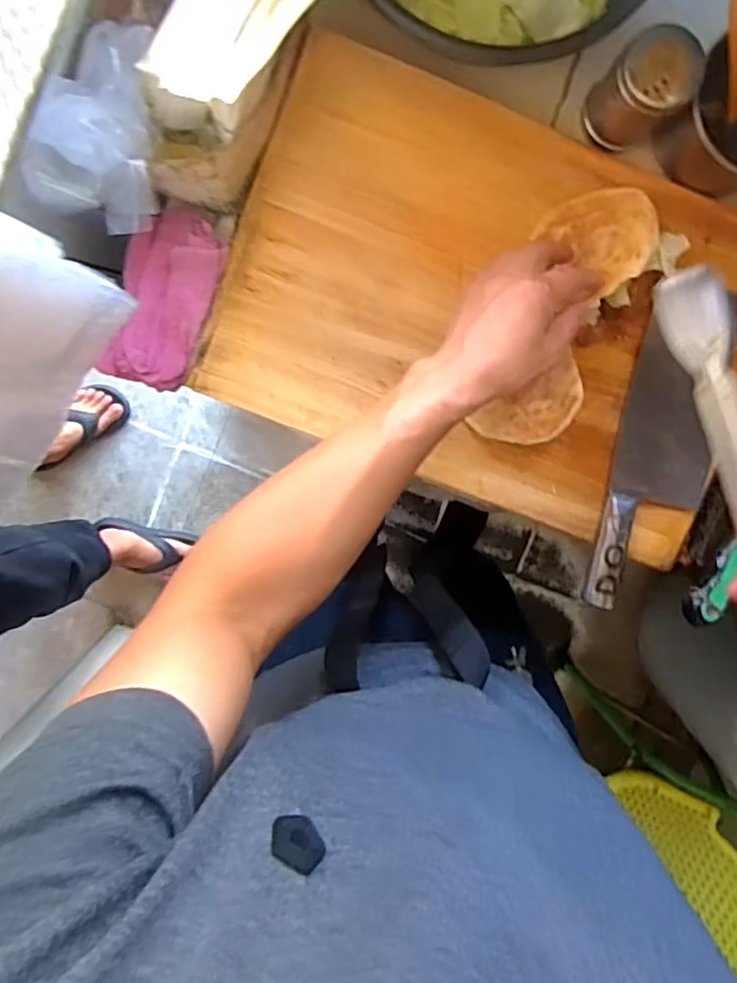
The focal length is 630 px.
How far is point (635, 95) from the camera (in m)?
0.499
